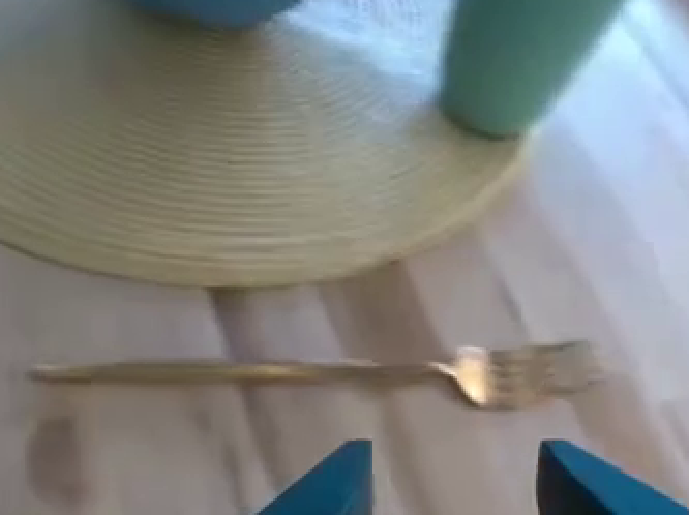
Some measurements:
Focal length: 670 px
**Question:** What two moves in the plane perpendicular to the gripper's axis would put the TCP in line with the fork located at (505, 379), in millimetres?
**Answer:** right by 33 mm, down by 55 mm

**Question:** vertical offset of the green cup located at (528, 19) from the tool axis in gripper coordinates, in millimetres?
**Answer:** up by 88 mm

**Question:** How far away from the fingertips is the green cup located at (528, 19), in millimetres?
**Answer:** about 237 mm

